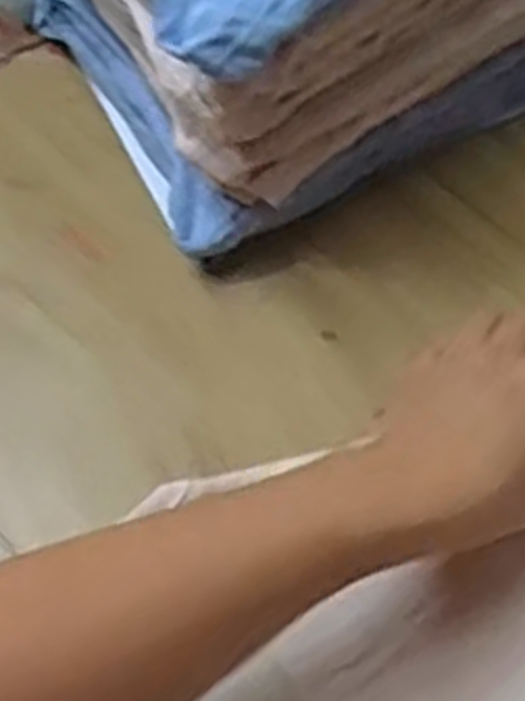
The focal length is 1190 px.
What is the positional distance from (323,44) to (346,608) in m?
0.222

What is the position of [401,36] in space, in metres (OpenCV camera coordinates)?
(0.061, -0.137, 0.507)

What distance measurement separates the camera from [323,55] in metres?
0.482

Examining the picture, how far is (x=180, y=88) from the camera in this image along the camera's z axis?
0.487m

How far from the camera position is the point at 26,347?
55.0cm

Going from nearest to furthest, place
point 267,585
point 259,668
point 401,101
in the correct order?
point 267,585, point 259,668, point 401,101

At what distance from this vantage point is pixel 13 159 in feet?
2.011

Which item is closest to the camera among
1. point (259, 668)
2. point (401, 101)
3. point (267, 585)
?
point (267, 585)

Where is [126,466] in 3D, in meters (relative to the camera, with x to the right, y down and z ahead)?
(-0.058, 0.048, 0.515)

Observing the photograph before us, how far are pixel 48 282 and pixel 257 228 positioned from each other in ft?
0.344

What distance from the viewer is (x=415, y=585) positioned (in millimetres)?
468

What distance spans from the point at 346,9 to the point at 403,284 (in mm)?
146

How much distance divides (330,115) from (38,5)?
0.238m

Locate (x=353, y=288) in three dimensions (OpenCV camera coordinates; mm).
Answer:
(43, -29, 564)

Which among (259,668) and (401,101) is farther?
(401,101)

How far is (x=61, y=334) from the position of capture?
1.817ft

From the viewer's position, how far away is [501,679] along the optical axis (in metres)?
0.444

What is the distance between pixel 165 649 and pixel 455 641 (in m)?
0.145

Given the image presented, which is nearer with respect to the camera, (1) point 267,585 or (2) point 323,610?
(1) point 267,585

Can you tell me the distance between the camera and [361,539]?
385 mm

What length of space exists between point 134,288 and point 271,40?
164 millimetres

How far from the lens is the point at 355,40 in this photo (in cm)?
48.9
